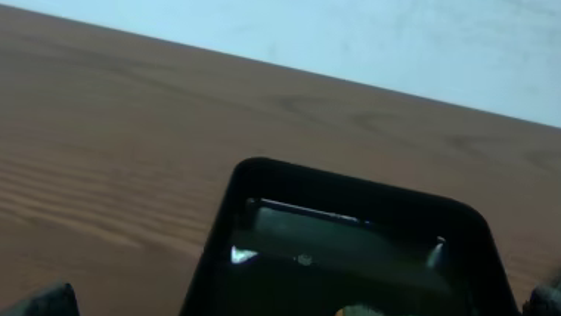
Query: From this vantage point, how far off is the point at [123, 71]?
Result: ~0.516 meters
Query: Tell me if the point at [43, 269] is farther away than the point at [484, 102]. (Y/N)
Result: N
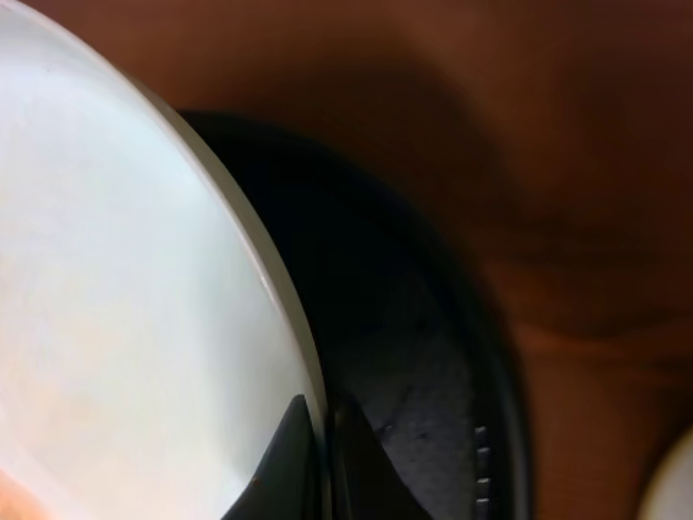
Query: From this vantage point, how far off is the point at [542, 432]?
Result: ~0.232 meters
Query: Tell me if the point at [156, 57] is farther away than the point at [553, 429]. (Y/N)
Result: Y
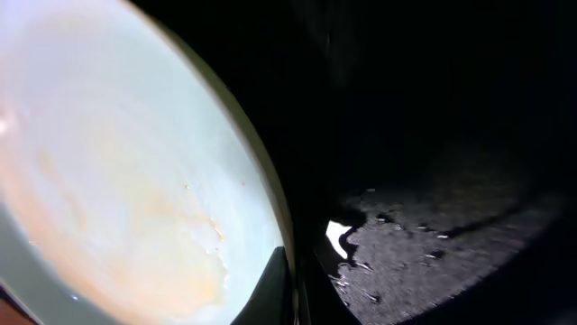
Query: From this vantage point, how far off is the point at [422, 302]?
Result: ~0.110 meters
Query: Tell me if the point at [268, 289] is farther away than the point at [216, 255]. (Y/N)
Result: N
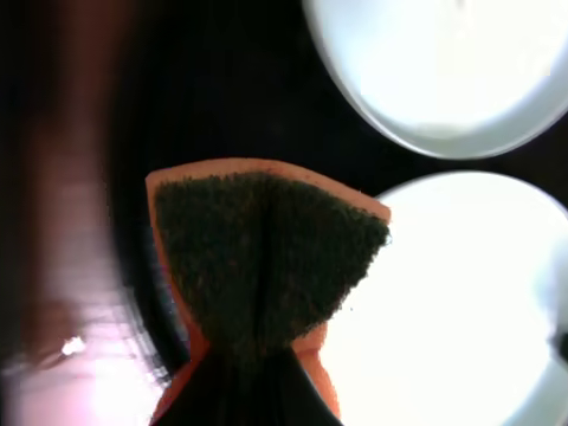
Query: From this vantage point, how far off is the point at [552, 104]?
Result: ~0.229 meters
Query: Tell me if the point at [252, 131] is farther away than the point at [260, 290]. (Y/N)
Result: Y
